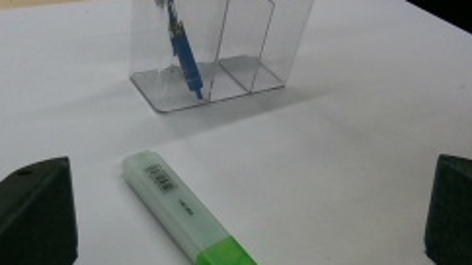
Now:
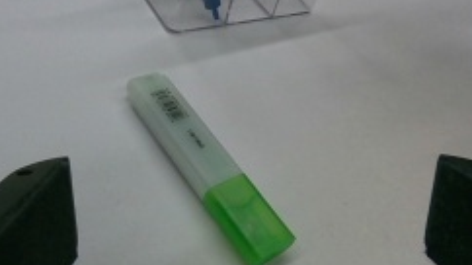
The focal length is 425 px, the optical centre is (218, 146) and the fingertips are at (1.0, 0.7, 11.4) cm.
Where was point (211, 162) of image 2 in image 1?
[201, 228]
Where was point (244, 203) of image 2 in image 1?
[233, 263]
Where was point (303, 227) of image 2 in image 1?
out of view
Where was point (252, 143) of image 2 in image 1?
[238, 208]
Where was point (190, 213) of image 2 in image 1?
out of view
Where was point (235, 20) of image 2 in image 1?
[216, 98]
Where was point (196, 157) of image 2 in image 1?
[187, 224]
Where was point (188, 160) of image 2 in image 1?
[180, 228]
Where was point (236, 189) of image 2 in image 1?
[225, 251]
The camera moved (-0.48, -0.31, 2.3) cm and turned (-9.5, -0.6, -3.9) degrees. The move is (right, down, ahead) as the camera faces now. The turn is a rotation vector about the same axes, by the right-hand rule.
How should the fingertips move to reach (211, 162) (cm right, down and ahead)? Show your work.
Match in image 1: (201, 228)
Lens distortion: small
Without the rotation = (201, 228) rotated by (9.5, 0.6, 3.9) degrees = (203, 155)
Shift in x = 203 - 211 = -8 px, too small to triangulate
Depth by eye ≈ 20.3 cm
Right of the camera = (x - centre x) * depth / focal length = (211 - 218) * 20.3 / 425 = -0.3 cm
Down from the camera = (y - centre y) * depth / focal length = (162 - 146) * 20.3 / 425 = 0.8 cm
Offset = (right, down, depth) - fingertips = (-0.3, 0.8, 20.3) - (1.0, 0.7, 11.4) = (-1.3, 0.1, 8.9) cm
Between the fingers? no
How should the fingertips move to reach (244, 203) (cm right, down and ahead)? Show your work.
Match in image 1: (233, 263)
Lens distortion: small
Without the rotation = (233, 263) rotated by (9.5, 0.6, 3.9) degrees = (232, 191)
Shift in x = 232 - 244 = -12 px
Pixels from centre = 232 - 218 = 14 px
Depth = (focal length * move right - pixels from centre * move ahead) / shift = (425 * (-0.48) - 14 * 2.3) / (-12) = (-204 - 32.2) / (-12) = -236.2 / (-12) = 19.7 cm
Right of the camera = (x - centre x) * depth / focal length = (244 - 218) * 19.7 / 425 = 1.2 cm
Down from the camera = (y - centre y) * depth / focal length = (203 - 146) * 19.7 / 425 = 2.6 cm
Offset = (right, down, depth) - fingertips = (1.2, 2.6, 19.7) - (1.0, 0.7, 11.4) = (0.2, 1.9, 8.3) cm
Between the fingers? no
